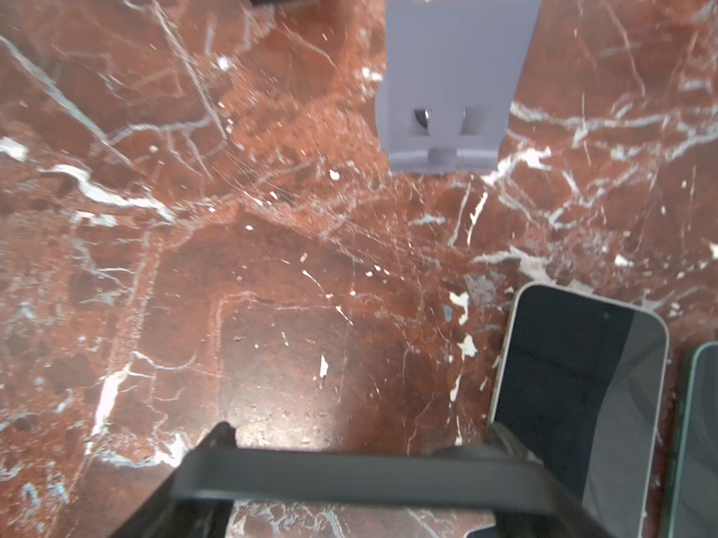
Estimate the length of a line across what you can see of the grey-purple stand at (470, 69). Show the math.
Physical size ≈ 5.7 cm
Edge pixels: (387, 59), (520, 75)
Size in pixels = √((520 - 387)² + (75 - 59)²) = 134 px
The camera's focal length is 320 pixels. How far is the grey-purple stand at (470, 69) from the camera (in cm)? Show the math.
Depth = focal length × physical size / size in pixels = 320 × 5.7 / 134 = 13.6 cm
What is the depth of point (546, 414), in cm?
16.2
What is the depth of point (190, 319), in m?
0.208
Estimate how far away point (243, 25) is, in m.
0.248
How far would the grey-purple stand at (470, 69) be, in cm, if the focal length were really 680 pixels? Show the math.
Depth = focal length × physical size / size in pixels = 680 × 5.7 / 134 = 28.9 cm
